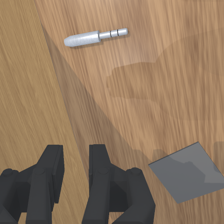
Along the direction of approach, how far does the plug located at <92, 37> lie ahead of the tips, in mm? 119 millimeters
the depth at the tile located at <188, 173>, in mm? 242 millimeters
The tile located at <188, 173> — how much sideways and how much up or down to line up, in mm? Right 126 millimeters / down 84 millimeters
